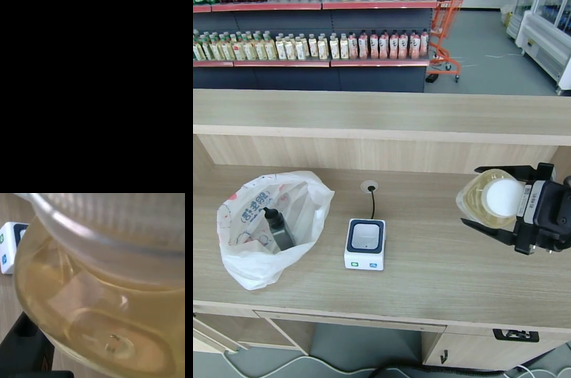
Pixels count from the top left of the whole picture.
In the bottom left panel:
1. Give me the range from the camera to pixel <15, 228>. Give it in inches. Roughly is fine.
15 inches.
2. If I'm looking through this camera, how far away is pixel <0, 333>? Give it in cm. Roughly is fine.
37 centimetres.
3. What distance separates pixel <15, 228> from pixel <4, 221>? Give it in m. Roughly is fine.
0.09 metres.
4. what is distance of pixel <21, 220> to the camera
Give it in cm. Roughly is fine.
48 centimetres.
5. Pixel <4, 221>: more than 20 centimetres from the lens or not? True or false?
True.
